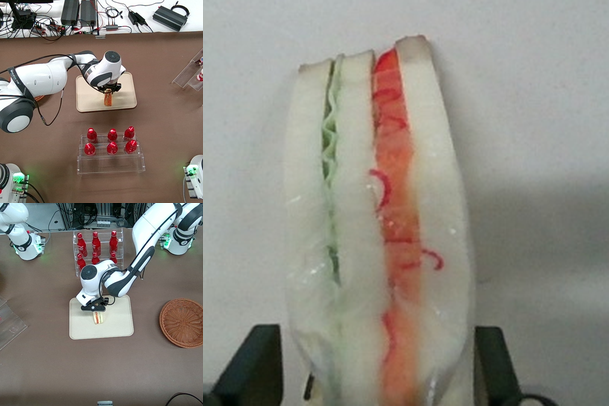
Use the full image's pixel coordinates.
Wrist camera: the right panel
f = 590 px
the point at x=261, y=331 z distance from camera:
15.2cm.
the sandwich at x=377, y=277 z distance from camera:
15.1cm.
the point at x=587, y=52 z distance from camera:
20.0cm.
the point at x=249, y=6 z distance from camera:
20.5cm.
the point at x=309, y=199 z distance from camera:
16.1cm.
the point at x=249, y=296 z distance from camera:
22.5cm.
